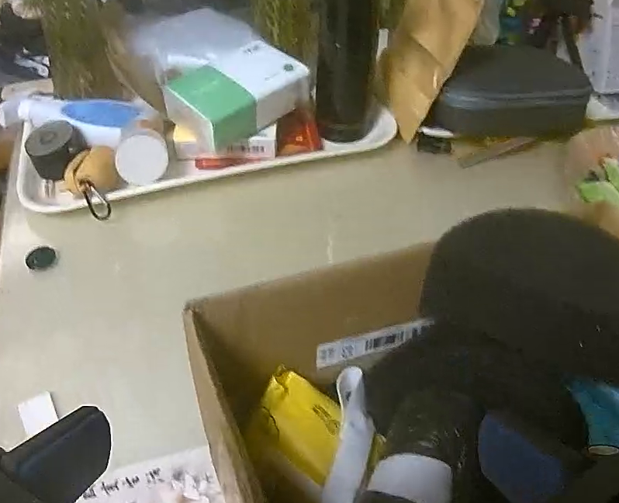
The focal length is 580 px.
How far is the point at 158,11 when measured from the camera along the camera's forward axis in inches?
36.01

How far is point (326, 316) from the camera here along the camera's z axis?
0.289 metres

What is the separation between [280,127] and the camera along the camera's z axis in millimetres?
639

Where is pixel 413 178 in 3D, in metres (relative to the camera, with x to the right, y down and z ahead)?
(0.112, -0.078, 0.608)

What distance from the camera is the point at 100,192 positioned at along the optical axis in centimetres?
53.8

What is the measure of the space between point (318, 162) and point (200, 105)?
14.6 centimetres

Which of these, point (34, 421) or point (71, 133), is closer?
point (34, 421)

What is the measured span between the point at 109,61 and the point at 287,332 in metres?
0.500

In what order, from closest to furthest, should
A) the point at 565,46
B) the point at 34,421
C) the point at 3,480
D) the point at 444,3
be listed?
the point at 3,480 → the point at 34,421 → the point at 444,3 → the point at 565,46

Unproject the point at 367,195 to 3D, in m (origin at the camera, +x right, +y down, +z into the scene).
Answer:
(0.059, -0.058, 0.586)

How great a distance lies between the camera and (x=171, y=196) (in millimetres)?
575

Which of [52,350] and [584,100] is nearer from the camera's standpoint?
[52,350]

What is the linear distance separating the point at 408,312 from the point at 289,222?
0.264 metres

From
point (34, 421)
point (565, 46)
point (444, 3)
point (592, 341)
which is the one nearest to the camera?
point (592, 341)

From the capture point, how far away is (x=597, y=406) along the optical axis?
10.56 inches

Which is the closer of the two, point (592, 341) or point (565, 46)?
point (592, 341)

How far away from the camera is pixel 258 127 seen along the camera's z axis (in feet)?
1.932

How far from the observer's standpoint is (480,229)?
26.6cm

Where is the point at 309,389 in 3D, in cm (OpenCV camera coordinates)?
(0.0, 6.8, 28.0)

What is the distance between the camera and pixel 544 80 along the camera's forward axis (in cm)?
62.6

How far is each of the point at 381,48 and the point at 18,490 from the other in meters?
0.741

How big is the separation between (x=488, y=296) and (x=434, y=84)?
41.6 centimetres

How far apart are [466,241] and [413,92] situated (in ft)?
1.360
